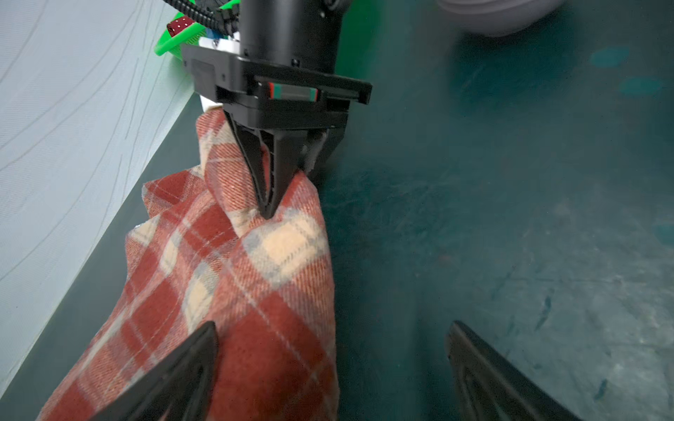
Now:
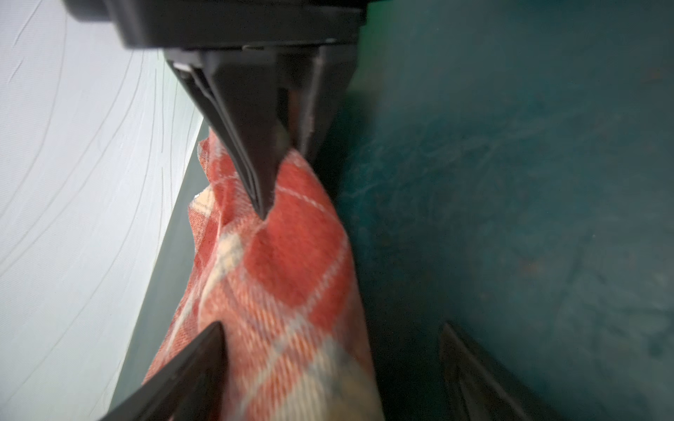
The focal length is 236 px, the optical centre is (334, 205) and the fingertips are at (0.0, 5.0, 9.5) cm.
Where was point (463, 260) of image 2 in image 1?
[408, 253]
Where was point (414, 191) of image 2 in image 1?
[380, 208]
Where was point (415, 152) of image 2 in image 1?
[383, 184]
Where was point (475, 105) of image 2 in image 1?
[422, 161]
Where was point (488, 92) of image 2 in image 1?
[430, 155]
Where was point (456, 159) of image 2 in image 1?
[409, 192]
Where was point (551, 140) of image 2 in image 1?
[461, 189]
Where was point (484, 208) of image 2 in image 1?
[422, 223]
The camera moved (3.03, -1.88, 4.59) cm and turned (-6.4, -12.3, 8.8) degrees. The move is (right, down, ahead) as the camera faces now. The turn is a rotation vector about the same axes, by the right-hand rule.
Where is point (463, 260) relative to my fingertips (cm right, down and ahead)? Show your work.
Same point in image 1: (408, 253)
Lens distortion: small
With the camera's turn undone = (408, 253) rotated by (6.4, 12.3, -8.8) degrees = (472, 213)
Disparity in y = 213 - 260 = -47 px
Pixels from centre = 213 - 205 = 8 px
Depth = (focal length * move down - pixels from centre * move ahead) / disparity = (236 * (-1.88) - 8 * 4.59) / (-47) = (-443.68 - 36.72) / (-47) = -480.4 / (-47) = 10.2 cm
Right of the camera: about 5.6 cm
Down from the camera: about 2.2 cm
From the fingertips = (right, down, depth) - fingertips = (5.6, 2.2, 10.2) - (0.0, 5.0, 9.5) = (5.6, -2.8, 0.7) cm
Is that point where the fingertips would close? no
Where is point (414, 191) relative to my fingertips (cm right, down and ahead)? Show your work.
Same point in image 1: (380, 208)
Lens distortion: small
With the camera's turn undone = (380, 208) rotated by (6.4, 12.3, -8.8) degrees = (434, 169)
Disparity in y = 169 - 191 = -22 px
Pixels from centre = 169 - 205 = -36 px
Depth = (focal length * move down - pixels from centre * move ahead) / disparity = (236 * (-1.88) - (-36) * 4.59) / (-22) = (-443.68 - (-165.24)) / (-22) = -278.44 / (-22) = 12.7 cm
Right of the camera = (x - centre x) * depth / focal length = (414 - 334) * 12.7 / 236 = 4.3 cm
Down from the camera = (y - centre y) * depth / focal length = (191 - 205) * 12.7 / 236 = -0.8 cm
From the fingertips = (right, down, depth) - fingertips = (4.3, -0.8, 12.7) - (0.0, 5.0, 9.5) = (4.3, -5.8, 3.2) cm
Is that point where the fingertips would close? no
